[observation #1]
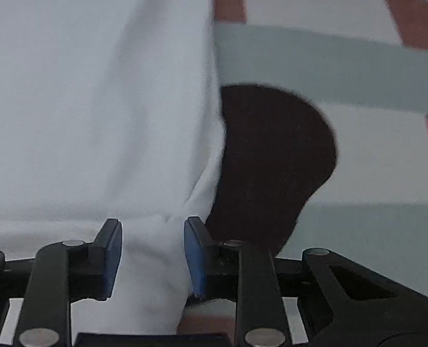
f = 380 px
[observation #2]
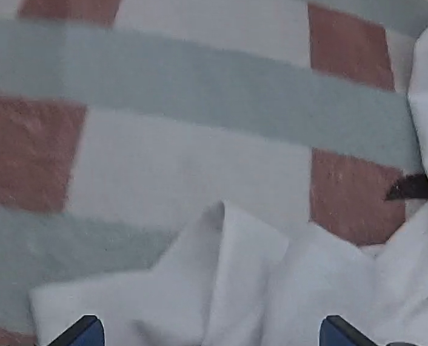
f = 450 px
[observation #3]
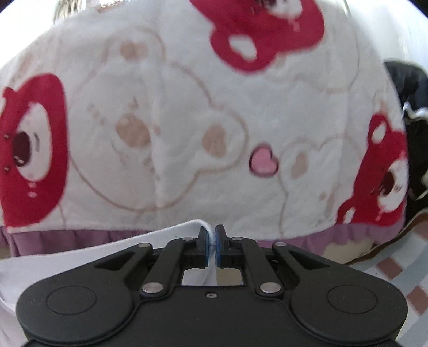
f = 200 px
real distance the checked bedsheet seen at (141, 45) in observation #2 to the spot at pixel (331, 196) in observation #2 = 0.166 meters
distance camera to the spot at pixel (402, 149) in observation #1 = 0.240 meters
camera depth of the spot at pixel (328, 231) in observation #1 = 0.212 meters
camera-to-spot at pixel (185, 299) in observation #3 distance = 0.052 meters
